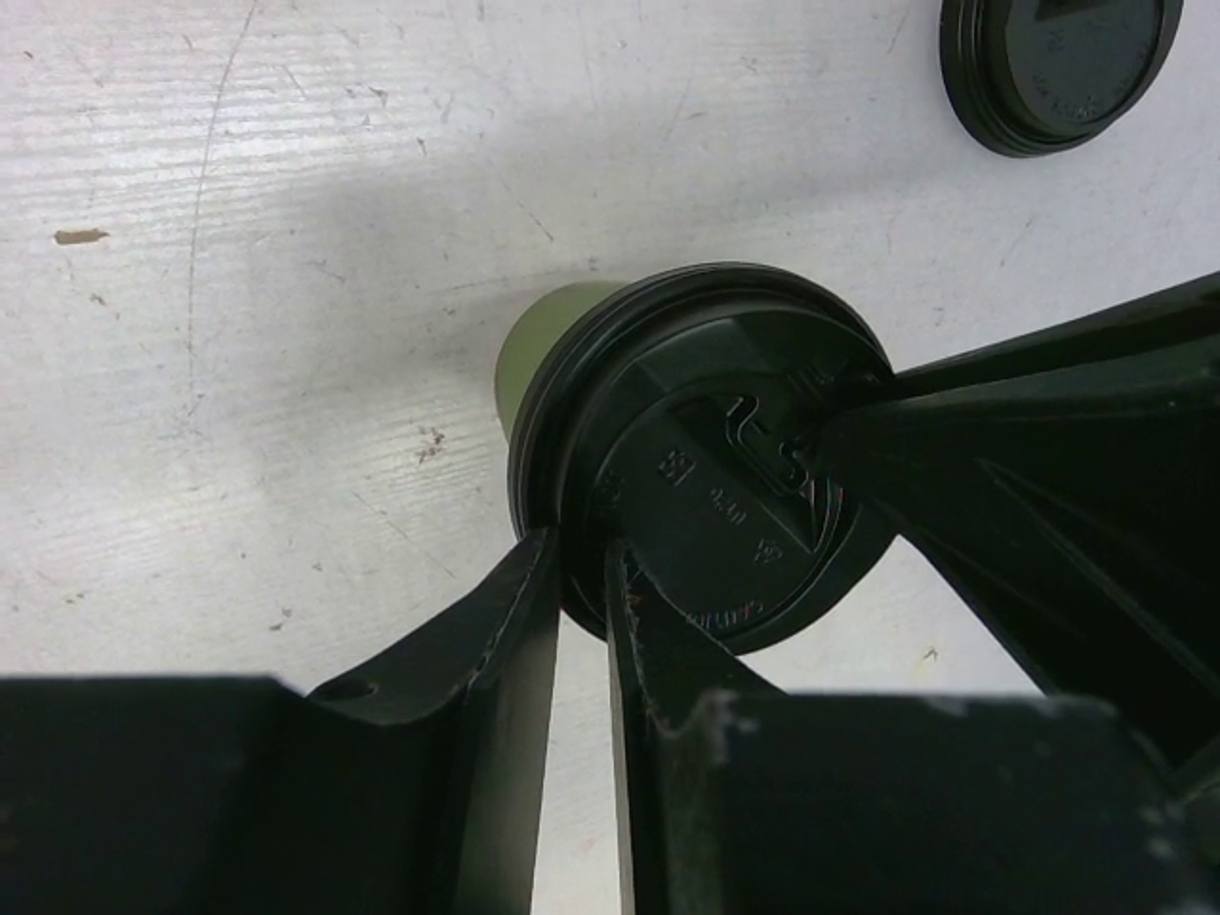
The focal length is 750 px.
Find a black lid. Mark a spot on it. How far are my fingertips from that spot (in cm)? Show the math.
Where the fingertips would meet: pixel (580, 552), depth ≈ 14.9 cm
Black lid: pixel (1039, 71), depth ≈ 25.8 cm
Forward = object depth − fingertip depth = 25.8 − 14.9 = 10.9 cm
Right of the fingertips ≈ 15.6 cm
Down from the fingertips ≈ -15.4 cm
Distance = √(forward² + right² + down²) = √(10.9² + 15.6² + (-15.4)²) = 24.5 cm
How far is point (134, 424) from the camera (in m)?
0.220
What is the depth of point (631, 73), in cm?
23.4
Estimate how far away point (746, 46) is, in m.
0.243
